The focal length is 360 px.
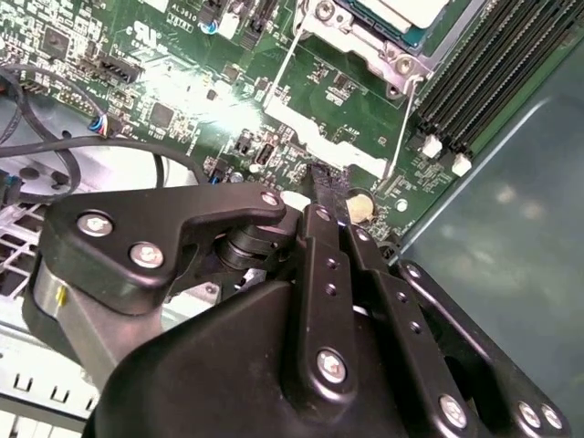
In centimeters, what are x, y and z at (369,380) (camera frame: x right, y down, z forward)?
(1.6, 3.3, 7.3)

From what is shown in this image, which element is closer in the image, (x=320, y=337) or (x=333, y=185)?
(x=320, y=337)

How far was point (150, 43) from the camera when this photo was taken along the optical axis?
0.580ft

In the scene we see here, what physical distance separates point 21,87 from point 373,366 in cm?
21.8

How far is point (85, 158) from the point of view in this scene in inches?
8.81

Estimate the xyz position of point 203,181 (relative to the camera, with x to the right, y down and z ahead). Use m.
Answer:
(-0.046, -0.019, 0.192)

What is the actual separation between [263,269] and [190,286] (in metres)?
0.024

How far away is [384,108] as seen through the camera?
0.191m

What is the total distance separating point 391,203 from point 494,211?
0.192 feet

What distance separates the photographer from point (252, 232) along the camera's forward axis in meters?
0.110

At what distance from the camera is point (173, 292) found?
9.4 cm

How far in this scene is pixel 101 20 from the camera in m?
0.172

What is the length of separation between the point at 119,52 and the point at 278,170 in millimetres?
101

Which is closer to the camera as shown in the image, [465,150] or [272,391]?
[272,391]

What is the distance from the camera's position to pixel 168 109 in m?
0.194

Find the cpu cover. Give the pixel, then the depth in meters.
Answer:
(342,32), 0.168 meters

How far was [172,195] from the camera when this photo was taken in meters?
0.092

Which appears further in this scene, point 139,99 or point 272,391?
point 139,99
